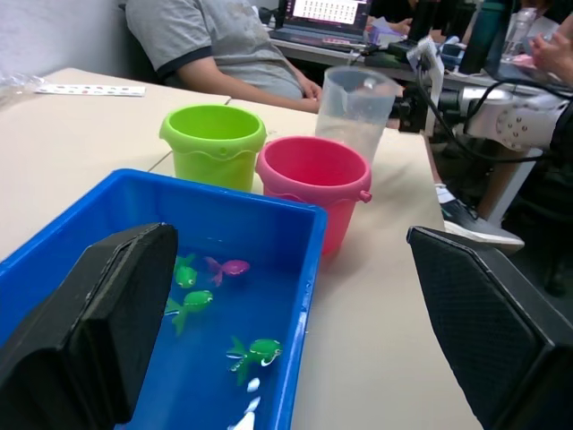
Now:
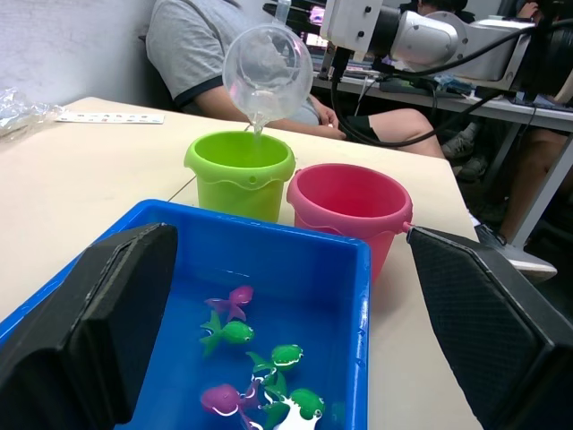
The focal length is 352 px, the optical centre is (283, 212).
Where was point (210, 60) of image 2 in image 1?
[192, 31]
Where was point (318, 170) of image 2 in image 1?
[285, 142]
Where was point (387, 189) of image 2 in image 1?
[348, 160]
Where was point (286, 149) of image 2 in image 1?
[258, 122]
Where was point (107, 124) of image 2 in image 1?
[88, 96]
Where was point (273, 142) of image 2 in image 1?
[245, 115]
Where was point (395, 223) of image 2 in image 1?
[352, 191]
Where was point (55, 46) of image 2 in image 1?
[30, 13]
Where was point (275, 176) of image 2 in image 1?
[245, 147]
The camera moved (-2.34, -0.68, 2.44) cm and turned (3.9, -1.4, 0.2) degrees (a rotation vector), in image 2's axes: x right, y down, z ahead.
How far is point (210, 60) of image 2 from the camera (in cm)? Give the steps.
In image 1: (192, 31)
Lens distortion: small
Corrected for the turn = (192, 31) rotated by (-3.9, 1.4, -0.2) degrees = (203, 62)
Disparity in x = 203 - 210 = -7 px, too small to triangulate
Depth: about 87.6 cm
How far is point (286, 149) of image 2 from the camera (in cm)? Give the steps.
In image 1: (258, 122)
Lens distortion: small
Corrected for the turn = (258, 122) rotated by (-3.9, 1.4, -0.2) degrees = (267, 147)
Disparity in x = 267 - 286 = -19 px
Pixels from centre = 267 - 283 = -16 px
Depth = (focal length * move right - pixels from centre * move ahead) / disparity = (352 * (-2.34) - (-16) * 2.44) / (-19) = (-823.68 - (-39.04)) / (-19) = -784.64 / (-19) = 41.3 cm
